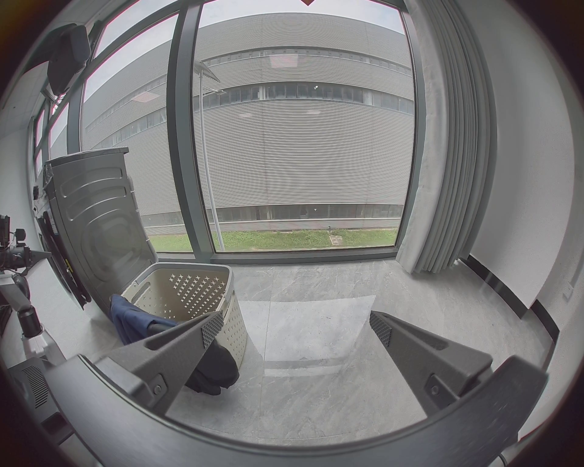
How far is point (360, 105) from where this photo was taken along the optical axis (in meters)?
0.726

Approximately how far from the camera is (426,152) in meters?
0.640

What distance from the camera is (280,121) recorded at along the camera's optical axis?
77.0 cm

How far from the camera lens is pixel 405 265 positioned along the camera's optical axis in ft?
2.942

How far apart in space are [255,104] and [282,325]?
45.21 inches

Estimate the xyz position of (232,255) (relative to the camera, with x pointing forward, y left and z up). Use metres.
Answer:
(1.095, 0.431, -0.163)

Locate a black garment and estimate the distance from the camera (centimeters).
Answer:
[213, 367], 29.4 centimeters

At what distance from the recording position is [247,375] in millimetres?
444

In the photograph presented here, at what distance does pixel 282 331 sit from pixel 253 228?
0.668 m

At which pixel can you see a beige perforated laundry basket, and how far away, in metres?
[182, 292], 0.552 metres

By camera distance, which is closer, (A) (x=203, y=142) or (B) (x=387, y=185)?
(A) (x=203, y=142)

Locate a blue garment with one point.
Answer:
[132, 319]

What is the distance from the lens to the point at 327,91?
2.273 ft

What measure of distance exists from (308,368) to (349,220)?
2.903 feet

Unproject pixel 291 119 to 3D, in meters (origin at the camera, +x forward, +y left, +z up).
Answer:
(0.765, 0.005, 0.636)

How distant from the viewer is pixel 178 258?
1.051 metres

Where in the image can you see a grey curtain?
(450,151)

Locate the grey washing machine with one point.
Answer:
(97, 213)

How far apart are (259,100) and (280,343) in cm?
120.5

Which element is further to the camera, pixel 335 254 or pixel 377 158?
pixel 335 254

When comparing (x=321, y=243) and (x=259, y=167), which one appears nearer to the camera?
(x=259, y=167)

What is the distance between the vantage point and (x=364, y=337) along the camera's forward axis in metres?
0.568
